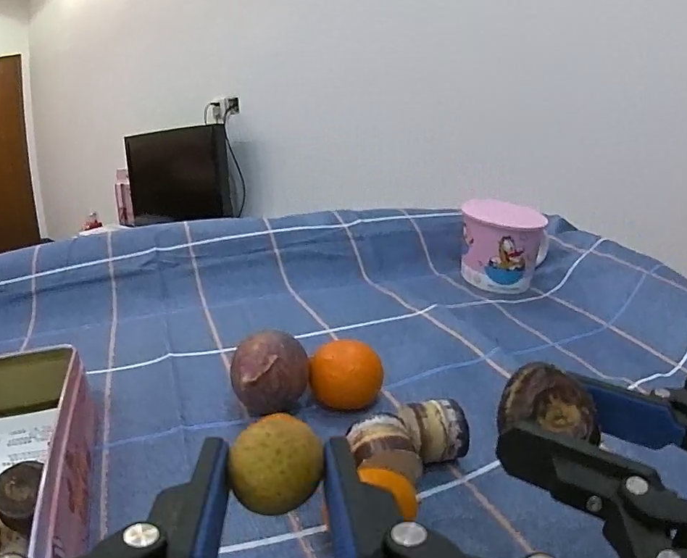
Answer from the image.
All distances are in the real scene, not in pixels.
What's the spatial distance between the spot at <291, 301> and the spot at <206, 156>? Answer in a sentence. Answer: The real-world distance between the spot at <291, 301> and the spot at <206, 156> is approximately 140.9 cm.
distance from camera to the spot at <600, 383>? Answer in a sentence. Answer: The range from the camera to the spot at <600, 383> is 14.3 cm.
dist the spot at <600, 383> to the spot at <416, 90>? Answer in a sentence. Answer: From the spot at <600, 383> to the spot at <416, 90> it is 122.3 cm.
